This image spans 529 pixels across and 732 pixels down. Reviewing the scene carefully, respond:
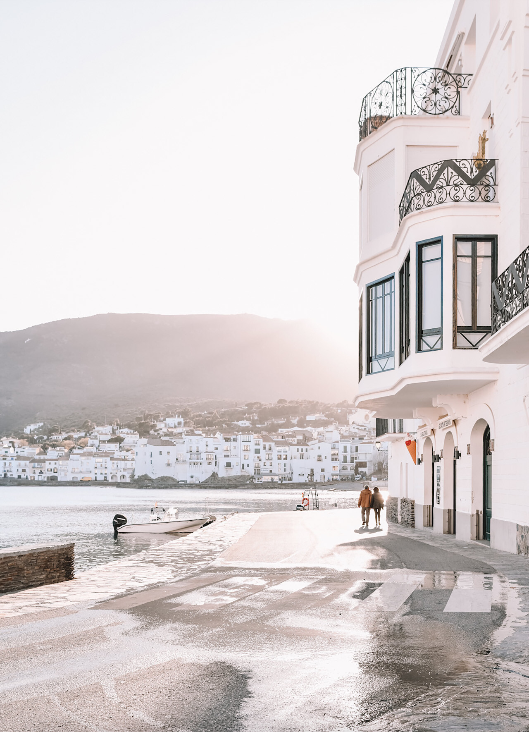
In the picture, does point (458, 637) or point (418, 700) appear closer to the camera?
point (418, 700)

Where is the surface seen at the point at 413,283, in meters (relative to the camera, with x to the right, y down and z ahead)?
(3.79, -2.11, 19.86)

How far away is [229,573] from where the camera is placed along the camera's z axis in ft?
45.9

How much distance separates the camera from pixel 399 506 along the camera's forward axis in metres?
33.7

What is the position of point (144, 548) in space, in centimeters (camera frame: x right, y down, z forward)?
(-663, 1001, 4278)

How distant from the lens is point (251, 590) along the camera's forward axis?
1180 centimetres

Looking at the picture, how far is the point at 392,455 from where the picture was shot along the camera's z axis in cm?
4056

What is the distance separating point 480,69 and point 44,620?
57.7 feet

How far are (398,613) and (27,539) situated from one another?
1861 inches

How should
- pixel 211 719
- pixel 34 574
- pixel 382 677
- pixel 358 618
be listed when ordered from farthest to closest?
1. pixel 34 574
2. pixel 358 618
3. pixel 382 677
4. pixel 211 719

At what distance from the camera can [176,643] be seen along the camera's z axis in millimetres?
7742

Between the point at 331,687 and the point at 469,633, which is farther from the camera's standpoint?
the point at 469,633

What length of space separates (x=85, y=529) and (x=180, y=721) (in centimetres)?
6035

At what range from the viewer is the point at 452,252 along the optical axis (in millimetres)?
18781

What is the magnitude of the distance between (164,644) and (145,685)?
64.2 inches

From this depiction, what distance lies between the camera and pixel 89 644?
25.3 feet

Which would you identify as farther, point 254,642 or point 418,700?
point 254,642

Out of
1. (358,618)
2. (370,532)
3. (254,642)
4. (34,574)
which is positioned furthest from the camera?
(370,532)

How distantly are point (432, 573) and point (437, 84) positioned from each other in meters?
17.8

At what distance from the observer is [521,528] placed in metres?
16.6

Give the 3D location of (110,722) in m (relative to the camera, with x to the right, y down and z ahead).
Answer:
(-1.04, 2.40, 5.25)

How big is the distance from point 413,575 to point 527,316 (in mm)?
4806

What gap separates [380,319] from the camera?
22.9m
